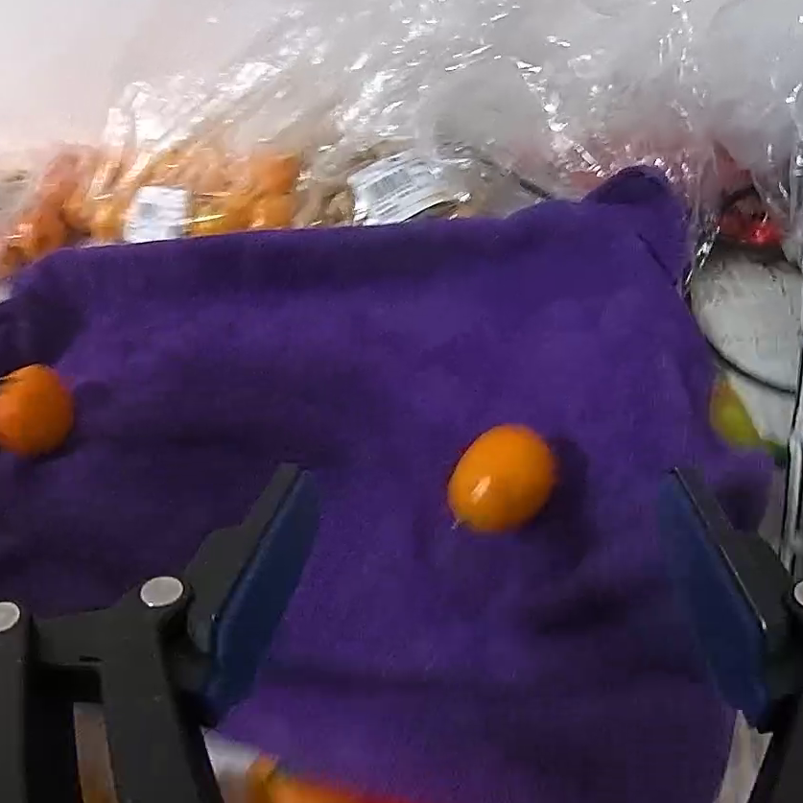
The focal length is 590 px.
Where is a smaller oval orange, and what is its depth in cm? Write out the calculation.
Location: (500, 475)
Edge pixels: (473, 531), (532, 431)
Span in pixels = sqrt((532 - 473)^2 + (531 - 431)^2) = 116 px
Actual span ≈ 3.8 cm
Distance = focal length * actual span / span in pixels = 590 * 3.8 / 116 = 19.3 cm
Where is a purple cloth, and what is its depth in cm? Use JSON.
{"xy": [359, 398], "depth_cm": 23.9}
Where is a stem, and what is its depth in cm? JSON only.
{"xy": [8, 377], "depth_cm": 21.6}
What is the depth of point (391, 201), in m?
0.294
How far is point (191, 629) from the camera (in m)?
0.065
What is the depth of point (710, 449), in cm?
17.8
